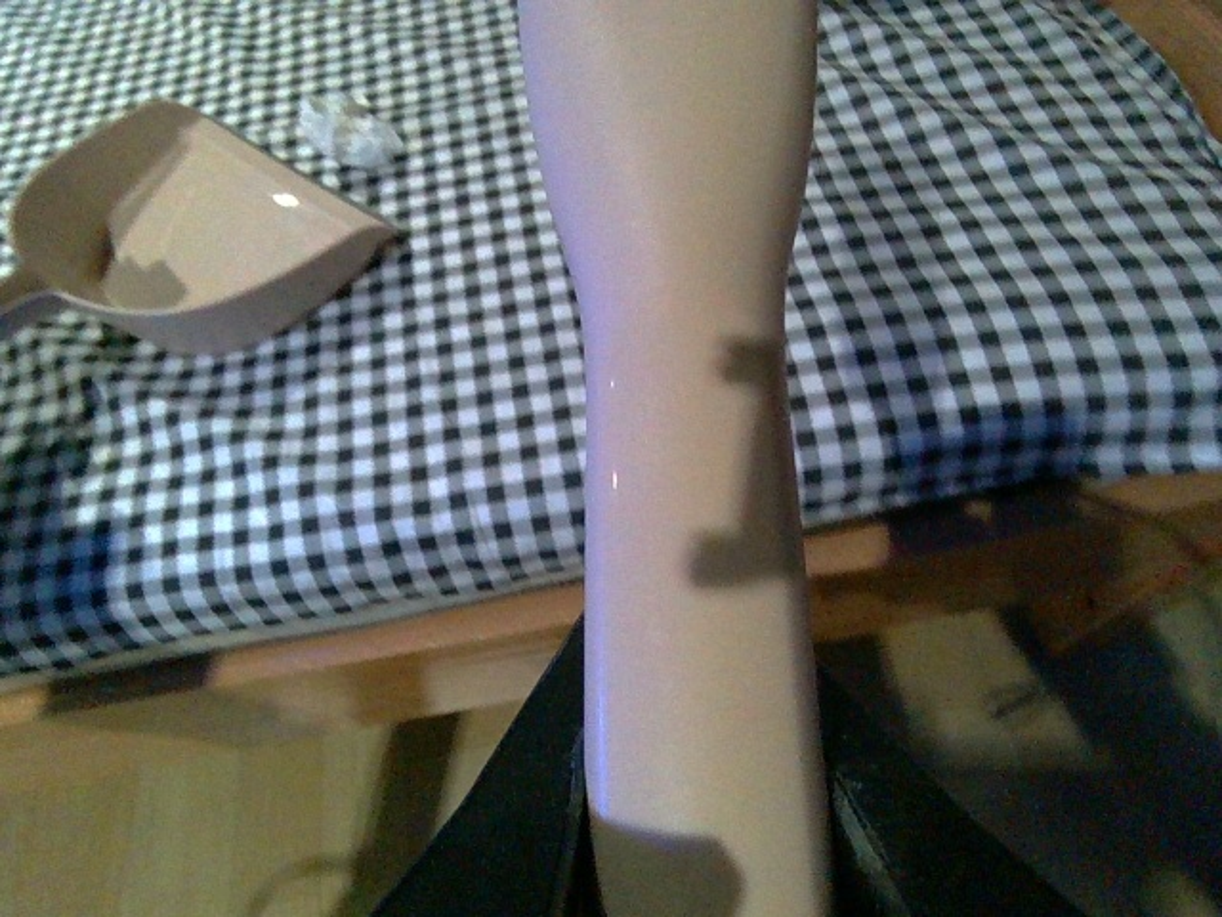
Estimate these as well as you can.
Q: Checking: how far is the small crumpled white paper wad from my camera right now?
A: 52.4 centimeters or so.
Q: Checking: how far is the pinkish-beige scoop from my camera right now?
A: 52.9 centimeters or so.
